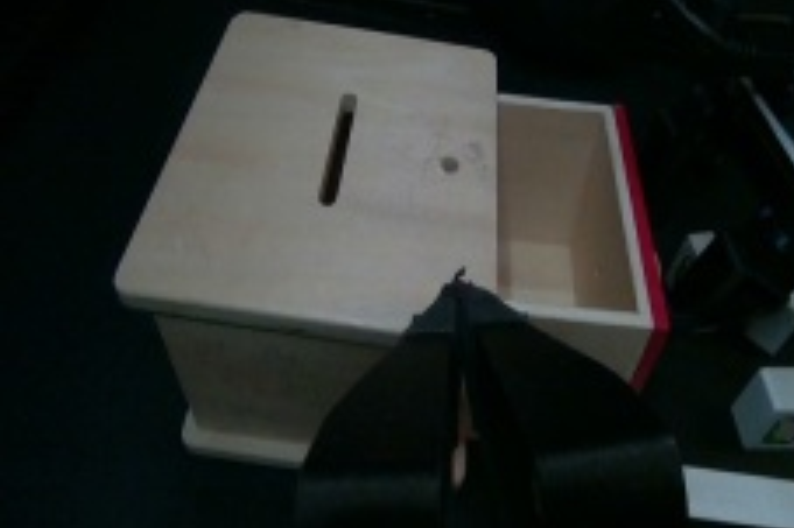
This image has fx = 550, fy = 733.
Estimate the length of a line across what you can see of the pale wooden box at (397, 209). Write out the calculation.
Physical size ≈ 23.6 cm
Edges: (118, 274), (632, 155)
Size in the image = √((632 − 118)² + (274 − 155)²) = 528 px
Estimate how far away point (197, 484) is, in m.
0.274
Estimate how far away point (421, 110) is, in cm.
27.4
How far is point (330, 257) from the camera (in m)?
0.221
